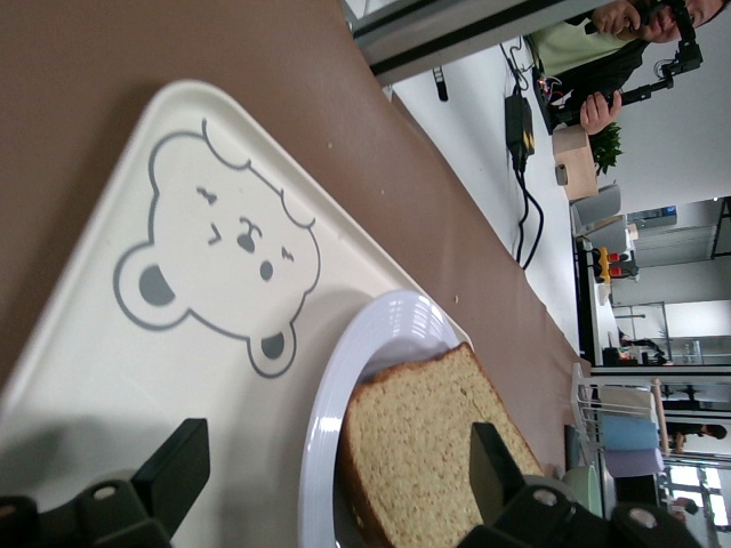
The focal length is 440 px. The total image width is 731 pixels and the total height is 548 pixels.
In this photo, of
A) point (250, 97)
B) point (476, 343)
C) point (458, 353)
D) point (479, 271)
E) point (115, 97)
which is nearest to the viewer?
point (115, 97)

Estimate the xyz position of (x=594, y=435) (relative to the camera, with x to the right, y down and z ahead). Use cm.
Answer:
(51.9, 36.1, 101.2)

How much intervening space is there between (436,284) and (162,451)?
0.327m

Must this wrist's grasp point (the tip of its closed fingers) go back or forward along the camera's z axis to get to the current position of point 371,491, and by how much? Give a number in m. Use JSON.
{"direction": "forward", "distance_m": 0.052}

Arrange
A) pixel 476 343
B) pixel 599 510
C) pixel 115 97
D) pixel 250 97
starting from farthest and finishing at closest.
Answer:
pixel 599 510 > pixel 476 343 > pixel 250 97 > pixel 115 97

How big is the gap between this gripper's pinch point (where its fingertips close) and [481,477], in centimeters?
5.4

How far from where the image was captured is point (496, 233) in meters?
0.628

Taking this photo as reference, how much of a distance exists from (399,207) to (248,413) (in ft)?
0.726

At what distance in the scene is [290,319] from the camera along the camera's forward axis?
0.244 m

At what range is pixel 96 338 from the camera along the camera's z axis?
0.156 meters

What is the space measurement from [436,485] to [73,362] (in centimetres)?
18.4

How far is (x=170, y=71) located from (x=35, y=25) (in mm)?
52

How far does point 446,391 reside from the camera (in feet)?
0.930

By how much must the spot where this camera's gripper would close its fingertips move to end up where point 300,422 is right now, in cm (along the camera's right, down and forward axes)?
(-2.7, 1.6, 7.5)

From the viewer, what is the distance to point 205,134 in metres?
0.207

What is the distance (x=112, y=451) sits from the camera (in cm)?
15.6

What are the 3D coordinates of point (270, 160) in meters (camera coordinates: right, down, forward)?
(-0.053, -0.064, 0.238)

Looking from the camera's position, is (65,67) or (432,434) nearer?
(65,67)

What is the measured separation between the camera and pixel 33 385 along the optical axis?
0.138 m

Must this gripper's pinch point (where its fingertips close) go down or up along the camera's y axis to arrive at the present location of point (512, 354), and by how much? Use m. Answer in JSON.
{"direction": "down", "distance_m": 0.044}

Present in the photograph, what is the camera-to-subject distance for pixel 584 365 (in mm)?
1146

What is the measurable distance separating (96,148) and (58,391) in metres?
0.089

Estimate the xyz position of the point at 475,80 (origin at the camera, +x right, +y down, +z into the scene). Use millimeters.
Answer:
(161, -300, 665)

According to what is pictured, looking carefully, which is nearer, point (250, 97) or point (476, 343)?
point (250, 97)

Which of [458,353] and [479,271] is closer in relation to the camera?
[458,353]

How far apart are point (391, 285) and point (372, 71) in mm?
162

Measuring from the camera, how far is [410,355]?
0.302m
